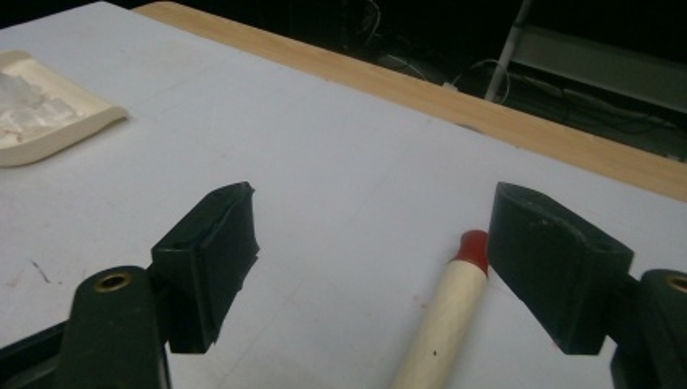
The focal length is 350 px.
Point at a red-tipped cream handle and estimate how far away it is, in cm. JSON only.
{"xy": [441, 323], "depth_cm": 18.5}
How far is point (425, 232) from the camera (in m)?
0.24
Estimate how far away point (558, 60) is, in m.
1.35
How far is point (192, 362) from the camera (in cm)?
17.2
